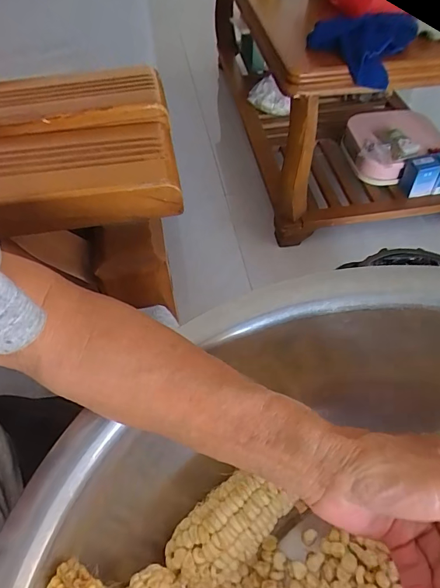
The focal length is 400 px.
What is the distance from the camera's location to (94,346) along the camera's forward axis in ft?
0.75

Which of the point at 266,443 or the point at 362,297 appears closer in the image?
the point at 266,443

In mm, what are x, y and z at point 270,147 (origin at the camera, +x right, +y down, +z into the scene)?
(159, -459, 1258)

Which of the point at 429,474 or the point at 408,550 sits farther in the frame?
the point at 408,550

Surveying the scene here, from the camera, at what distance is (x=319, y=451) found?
20.1cm

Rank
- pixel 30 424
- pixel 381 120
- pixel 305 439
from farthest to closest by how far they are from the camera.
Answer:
pixel 381 120 > pixel 30 424 > pixel 305 439

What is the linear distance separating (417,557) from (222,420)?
12.7cm

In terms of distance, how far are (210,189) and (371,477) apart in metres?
1.12

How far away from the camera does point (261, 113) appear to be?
123.8cm

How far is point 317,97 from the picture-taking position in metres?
0.73

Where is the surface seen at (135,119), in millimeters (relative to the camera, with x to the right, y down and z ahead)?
(-90, -184, 424)

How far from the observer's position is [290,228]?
99.3cm

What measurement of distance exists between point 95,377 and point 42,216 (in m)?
0.20

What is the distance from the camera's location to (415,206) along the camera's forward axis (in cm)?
101.1

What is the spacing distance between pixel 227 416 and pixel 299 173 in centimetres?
74.0

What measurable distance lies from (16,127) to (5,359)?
0.29 meters

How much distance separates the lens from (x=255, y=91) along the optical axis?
3.792 ft

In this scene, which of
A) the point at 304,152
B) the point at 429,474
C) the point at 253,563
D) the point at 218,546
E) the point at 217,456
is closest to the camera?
the point at 429,474

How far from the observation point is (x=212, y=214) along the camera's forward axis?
4.211ft

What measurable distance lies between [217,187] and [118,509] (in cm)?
103.3

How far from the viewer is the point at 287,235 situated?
3.347ft

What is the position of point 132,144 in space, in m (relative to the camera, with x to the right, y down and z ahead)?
(-0.087, -0.150, 0.401)

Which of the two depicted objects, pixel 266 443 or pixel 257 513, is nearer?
pixel 266 443
